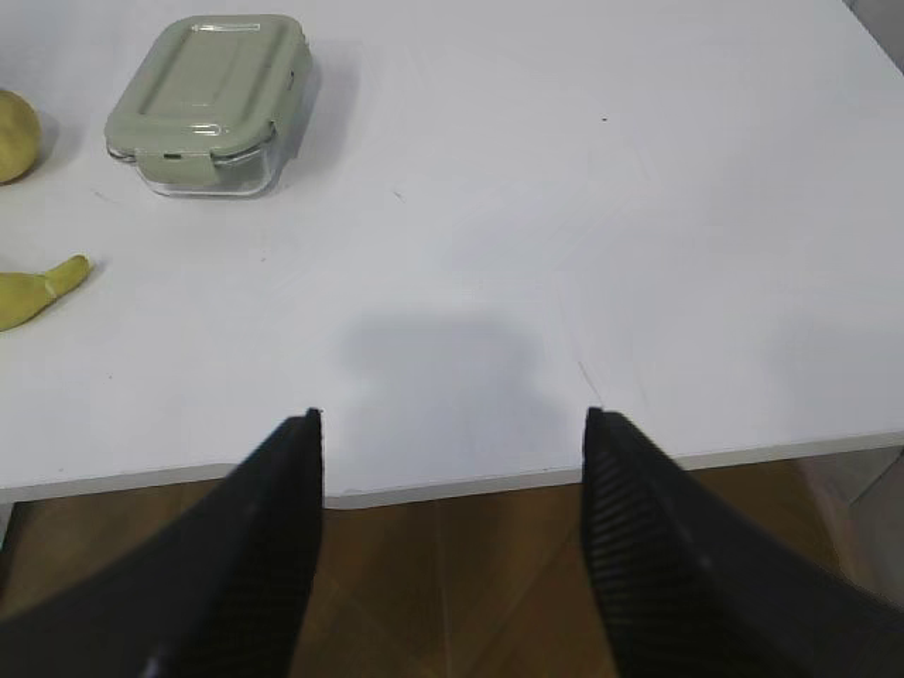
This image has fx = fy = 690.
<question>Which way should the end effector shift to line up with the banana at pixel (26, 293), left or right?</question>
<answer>left</answer>
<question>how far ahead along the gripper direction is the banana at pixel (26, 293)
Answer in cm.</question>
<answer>26.7</answer>
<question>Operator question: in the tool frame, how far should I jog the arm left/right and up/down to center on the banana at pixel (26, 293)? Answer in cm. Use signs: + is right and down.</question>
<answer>[-23.1, 7.8]</answer>
